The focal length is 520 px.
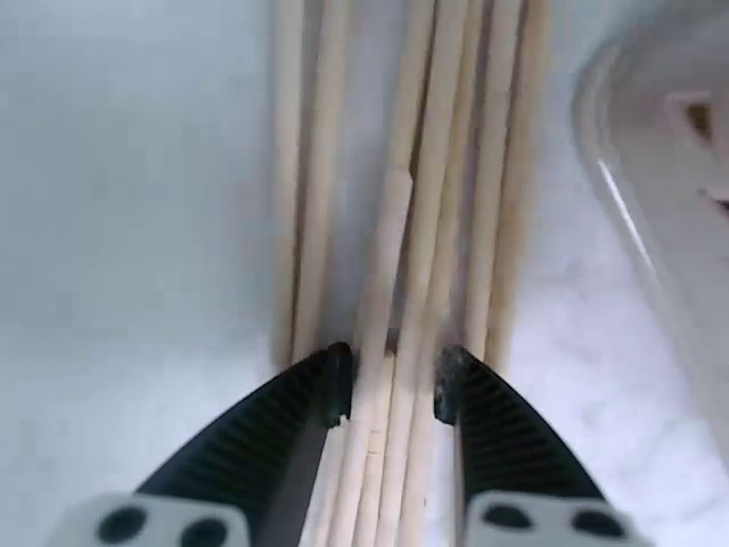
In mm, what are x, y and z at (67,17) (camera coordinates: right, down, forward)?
(-68, -58, 121)

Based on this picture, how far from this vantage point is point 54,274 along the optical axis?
138 mm

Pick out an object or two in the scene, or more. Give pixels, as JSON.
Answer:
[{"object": "basket", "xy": [649, 218]}]

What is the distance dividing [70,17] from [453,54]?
0.091 m

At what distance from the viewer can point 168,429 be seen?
0.154 meters

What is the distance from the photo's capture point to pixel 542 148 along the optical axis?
0.136m

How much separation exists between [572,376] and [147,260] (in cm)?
12.6

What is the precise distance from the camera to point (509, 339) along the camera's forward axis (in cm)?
14.8

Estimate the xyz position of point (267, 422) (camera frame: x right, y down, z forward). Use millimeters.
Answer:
(-18, 30, 100)

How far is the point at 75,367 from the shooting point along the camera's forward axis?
0.146 meters

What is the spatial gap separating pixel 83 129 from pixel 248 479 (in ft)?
0.312

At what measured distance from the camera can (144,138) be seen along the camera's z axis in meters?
0.130

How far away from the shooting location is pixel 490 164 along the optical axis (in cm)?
13.4

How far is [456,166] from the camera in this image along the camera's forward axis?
133mm

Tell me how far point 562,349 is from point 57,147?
147mm
